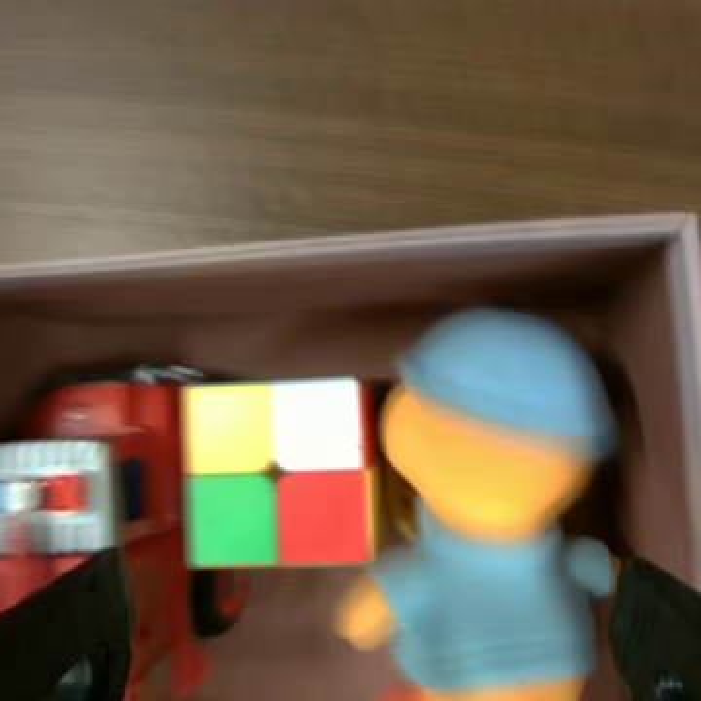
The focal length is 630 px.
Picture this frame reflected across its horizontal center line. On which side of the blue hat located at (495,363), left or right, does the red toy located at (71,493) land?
Left.

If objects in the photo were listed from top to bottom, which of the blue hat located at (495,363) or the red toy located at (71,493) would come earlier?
The blue hat.

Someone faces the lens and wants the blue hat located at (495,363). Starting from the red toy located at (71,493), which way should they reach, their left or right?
Left.

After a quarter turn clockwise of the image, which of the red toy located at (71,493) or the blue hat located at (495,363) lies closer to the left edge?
The red toy.

